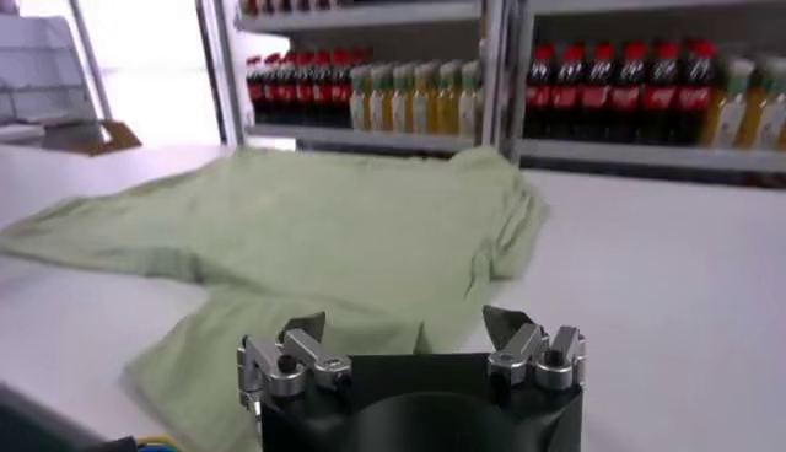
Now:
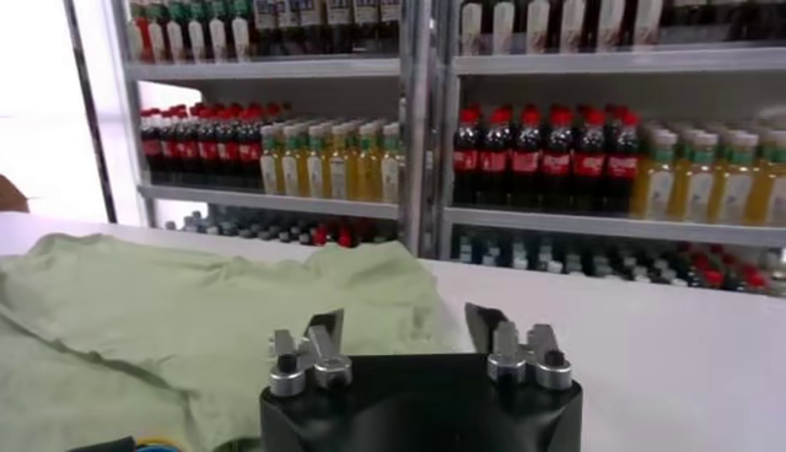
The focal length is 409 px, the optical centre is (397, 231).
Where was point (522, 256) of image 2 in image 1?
hidden
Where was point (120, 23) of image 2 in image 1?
out of view
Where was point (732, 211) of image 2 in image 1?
out of view
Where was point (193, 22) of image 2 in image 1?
out of view
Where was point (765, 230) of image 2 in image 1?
out of view
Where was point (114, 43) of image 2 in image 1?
out of view
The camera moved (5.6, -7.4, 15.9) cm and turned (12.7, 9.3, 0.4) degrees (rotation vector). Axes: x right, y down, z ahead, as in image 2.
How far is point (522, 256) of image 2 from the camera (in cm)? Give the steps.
In image 1: hidden, so can't triangulate
Estimated depth ≈ 104.1 cm
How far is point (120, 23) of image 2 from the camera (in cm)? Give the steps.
In image 1: out of view, so can't triangulate
Estimated depth ≈ 187.1 cm
